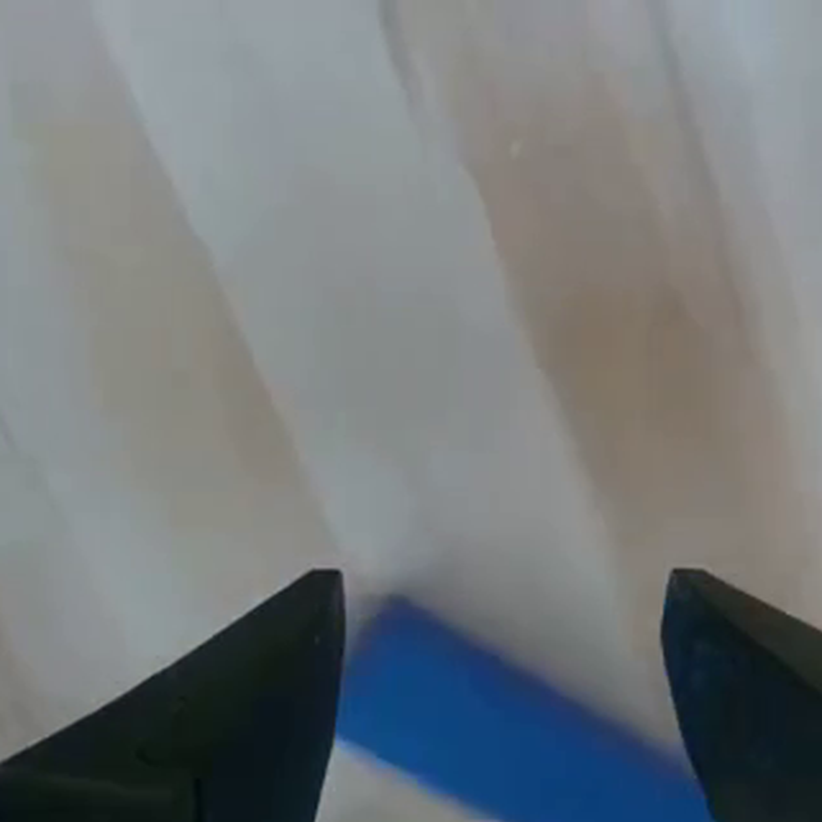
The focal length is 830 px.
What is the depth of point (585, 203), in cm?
13.4
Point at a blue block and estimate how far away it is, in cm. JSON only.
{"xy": [523, 754], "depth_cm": 15.9}
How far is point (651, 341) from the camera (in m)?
0.141
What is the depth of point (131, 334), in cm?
13.8
